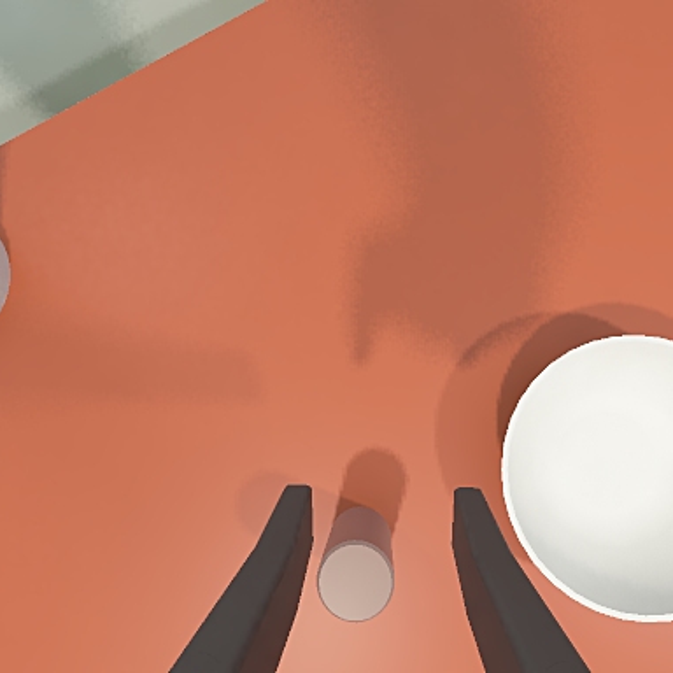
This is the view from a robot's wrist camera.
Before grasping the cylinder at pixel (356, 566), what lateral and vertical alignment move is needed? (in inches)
Left: 0.5 inches; down: 2.1 inches.
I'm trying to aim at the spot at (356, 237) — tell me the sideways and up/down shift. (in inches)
Left: 0.7 inches; up: 3.5 inches.
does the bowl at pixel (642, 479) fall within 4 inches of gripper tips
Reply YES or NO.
NO.
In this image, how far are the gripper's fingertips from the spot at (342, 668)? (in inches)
6.5 inches.
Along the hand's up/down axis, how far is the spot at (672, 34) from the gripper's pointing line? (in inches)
Up: 8.5 inches.
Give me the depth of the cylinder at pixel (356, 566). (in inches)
8.1 inches.
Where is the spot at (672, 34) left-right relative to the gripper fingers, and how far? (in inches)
Right: 7.3 inches.
